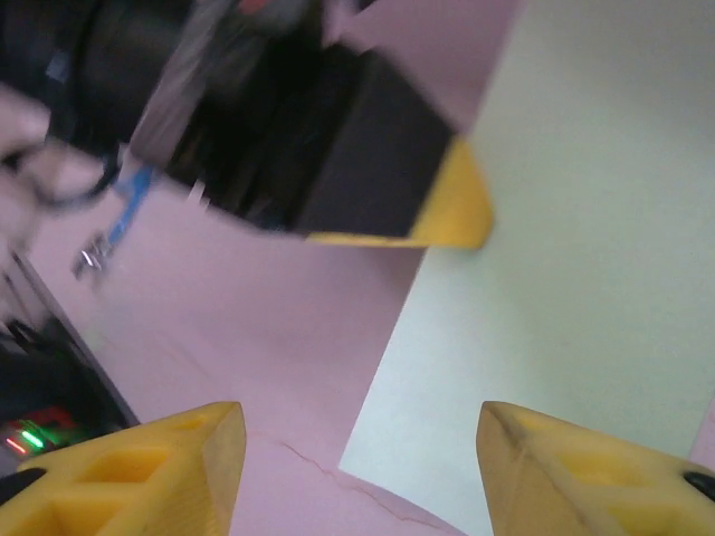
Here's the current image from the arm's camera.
Prompt: please estimate depth for the point at (53, 409)
A. 50.3cm
B. 35.6cm
C. 25.2cm
Response: B.

Prompt: I'd like to know the distance between the point at (162, 92) and the point at (429, 404).
A. 111.9cm
B. 29.5cm
C. 15.2cm
D. 57.5cm
Response: C.

Prompt: How far from the camera would you say the point at (162, 92) is?
A. 9.9cm
B. 20.7cm
Response: A.

Prompt: Distance of the point at (315, 360) relative to the point at (556, 173)?
A. 14.6cm
B. 9.3cm
Response: A.

Prompt: Let me know the depth of the point at (284, 364).
A. 92.6cm
B. 24.5cm
C. 47.6cm
Response: B.

Prompt: Tell me the distance from the viewpoint to the point at (315, 360).
A. 50.7cm
B. 10.6cm
C. 4.9cm
D. 23.2cm
Response: D.

Prompt: Could you estimate how far the point at (556, 173) is from the camera?
A. 8.8cm
B. 17.9cm
Response: B.

